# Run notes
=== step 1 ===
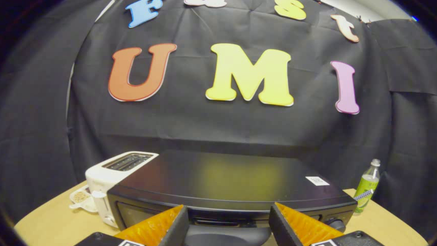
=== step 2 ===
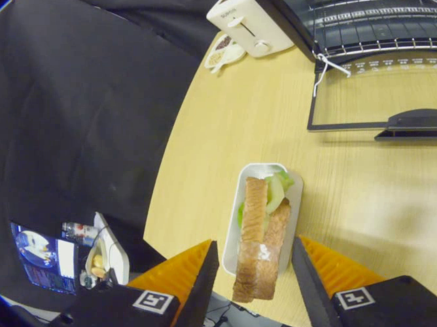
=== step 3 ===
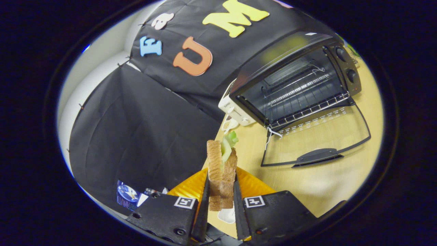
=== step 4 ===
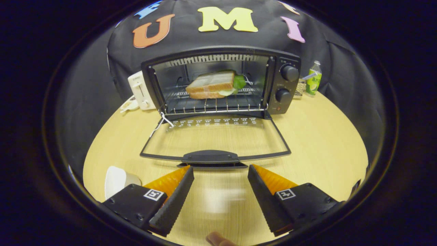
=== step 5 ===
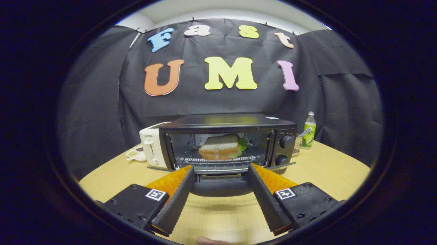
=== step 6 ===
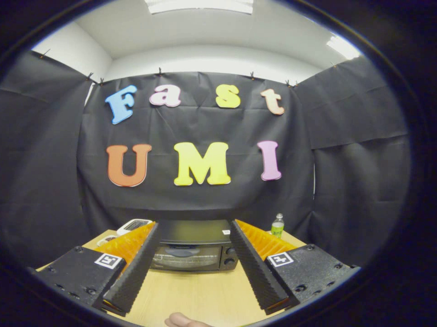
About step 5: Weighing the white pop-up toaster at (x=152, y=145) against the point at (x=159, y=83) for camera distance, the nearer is the white pop-up toaster at (x=152, y=145).
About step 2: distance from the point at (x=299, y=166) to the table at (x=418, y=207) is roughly 16 centimeters
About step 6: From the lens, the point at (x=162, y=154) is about 85 centimeters away.
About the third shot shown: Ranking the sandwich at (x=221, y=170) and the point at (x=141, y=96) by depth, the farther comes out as the point at (x=141, y=96).
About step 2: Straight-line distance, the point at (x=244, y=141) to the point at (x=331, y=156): 15 centimeters.
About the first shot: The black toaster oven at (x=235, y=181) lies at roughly 21 centimeters from the camera.
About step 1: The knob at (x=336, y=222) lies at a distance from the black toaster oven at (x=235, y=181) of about 16 centimeters.
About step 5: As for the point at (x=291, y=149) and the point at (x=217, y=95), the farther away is the point at (x=217, y=95).
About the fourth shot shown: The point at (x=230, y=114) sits 29 centimeters from the camera.
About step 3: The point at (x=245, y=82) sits 23 centimeters from the camera.
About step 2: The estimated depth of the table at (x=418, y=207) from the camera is 13 centimeters.
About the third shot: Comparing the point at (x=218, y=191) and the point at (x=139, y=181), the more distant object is the point at (x=139, y=181).
